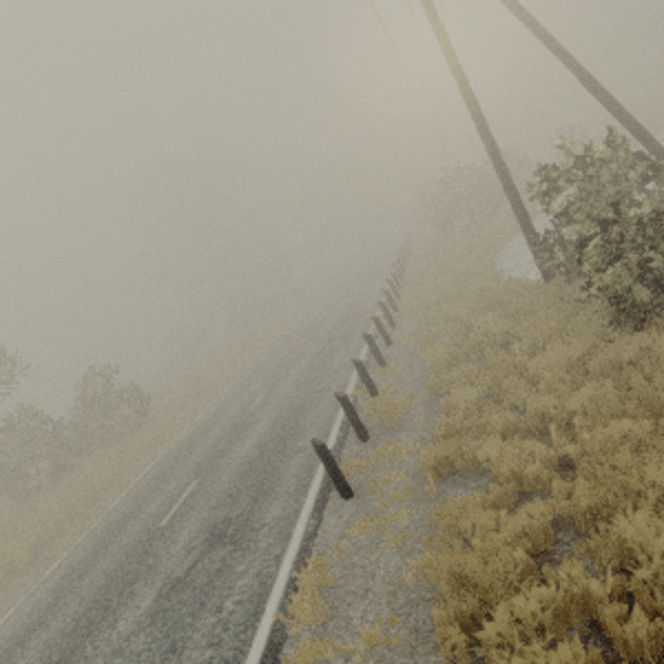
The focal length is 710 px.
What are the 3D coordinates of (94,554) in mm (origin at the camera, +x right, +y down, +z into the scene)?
(-5006, 4642, 14533)

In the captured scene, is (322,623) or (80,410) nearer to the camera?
(322,623)

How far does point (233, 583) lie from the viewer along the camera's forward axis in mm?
9563

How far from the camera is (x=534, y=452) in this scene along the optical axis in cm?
881

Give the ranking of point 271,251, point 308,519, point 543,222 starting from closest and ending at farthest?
1. point 308,519
2. point 543,222
3. point 271,251

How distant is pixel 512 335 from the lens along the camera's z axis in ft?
47.1

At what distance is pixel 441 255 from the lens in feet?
105

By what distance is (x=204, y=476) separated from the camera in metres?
15.8

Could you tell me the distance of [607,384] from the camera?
29.7ft

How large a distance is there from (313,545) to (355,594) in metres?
1.82

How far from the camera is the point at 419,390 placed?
14.7 m

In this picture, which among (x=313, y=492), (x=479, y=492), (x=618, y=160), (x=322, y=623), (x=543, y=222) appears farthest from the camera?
(x=543, y=222)

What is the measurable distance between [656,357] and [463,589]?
4.68 m

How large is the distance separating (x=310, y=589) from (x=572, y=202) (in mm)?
8877

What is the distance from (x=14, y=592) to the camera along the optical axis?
52.7 ft

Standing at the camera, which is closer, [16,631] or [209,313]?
[16,631]

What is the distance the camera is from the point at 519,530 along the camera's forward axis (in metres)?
7.07

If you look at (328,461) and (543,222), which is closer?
(328,461)

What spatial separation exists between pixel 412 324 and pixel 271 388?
4.91 meters

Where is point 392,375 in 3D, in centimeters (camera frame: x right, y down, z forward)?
(139, 104, 1720)
